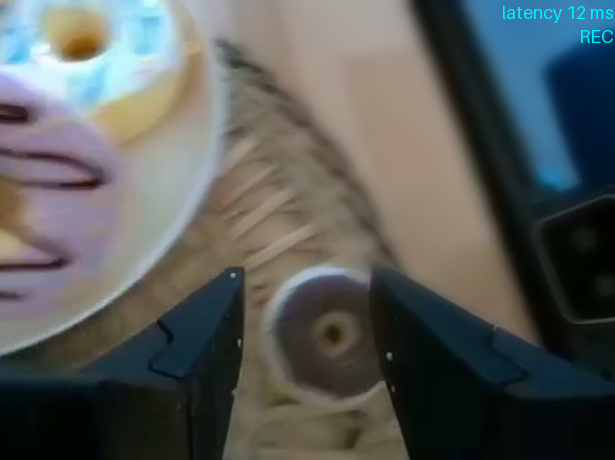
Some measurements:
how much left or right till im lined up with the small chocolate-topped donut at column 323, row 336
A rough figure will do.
right: 13 millimetres
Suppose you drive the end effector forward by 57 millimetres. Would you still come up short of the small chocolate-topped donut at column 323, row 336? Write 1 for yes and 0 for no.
0
